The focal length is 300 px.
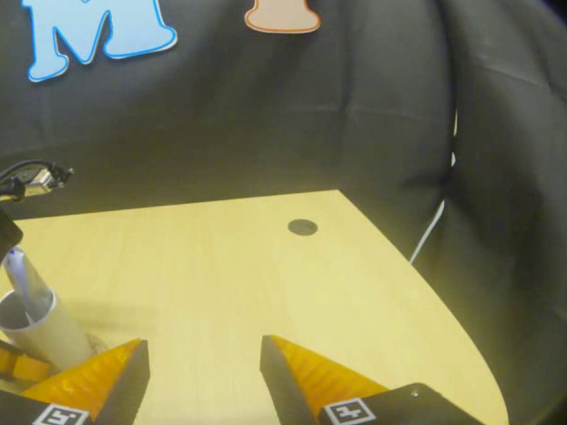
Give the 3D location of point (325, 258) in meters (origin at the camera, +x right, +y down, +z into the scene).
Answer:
(0.066, 0.078, 0.440)

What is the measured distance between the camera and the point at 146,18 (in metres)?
0.377

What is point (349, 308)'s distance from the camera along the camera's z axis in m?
0.350

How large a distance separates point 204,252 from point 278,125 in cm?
30.5

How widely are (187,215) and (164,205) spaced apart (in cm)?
8.0

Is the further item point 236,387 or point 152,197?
point 152,197

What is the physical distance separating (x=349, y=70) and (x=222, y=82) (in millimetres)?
249

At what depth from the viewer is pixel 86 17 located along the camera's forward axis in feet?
1.148

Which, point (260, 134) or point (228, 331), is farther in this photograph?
point (260, 134)

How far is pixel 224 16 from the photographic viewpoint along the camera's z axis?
1.332ft

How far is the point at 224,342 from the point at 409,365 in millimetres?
217

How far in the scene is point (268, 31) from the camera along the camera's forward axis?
1.444 ft

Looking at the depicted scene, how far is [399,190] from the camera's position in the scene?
0.622 metres

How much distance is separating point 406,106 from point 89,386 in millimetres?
652

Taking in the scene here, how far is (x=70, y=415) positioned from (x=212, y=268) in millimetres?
362

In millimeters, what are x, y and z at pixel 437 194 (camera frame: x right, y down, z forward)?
(364, -48, 616)

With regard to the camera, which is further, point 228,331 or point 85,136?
point 85,136

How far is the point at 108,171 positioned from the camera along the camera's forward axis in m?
0.520

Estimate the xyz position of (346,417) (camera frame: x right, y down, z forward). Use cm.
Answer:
(2.6, 7.0, 7.0)

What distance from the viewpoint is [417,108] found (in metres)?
0.536

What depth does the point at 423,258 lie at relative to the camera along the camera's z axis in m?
0.657

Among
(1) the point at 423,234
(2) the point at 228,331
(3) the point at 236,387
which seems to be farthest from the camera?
(1) the point at 423,234

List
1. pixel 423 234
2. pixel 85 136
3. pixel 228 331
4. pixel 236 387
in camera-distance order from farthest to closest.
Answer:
pixel 423 234
pixel 85 136
pixel 228 331
pixel 236 387
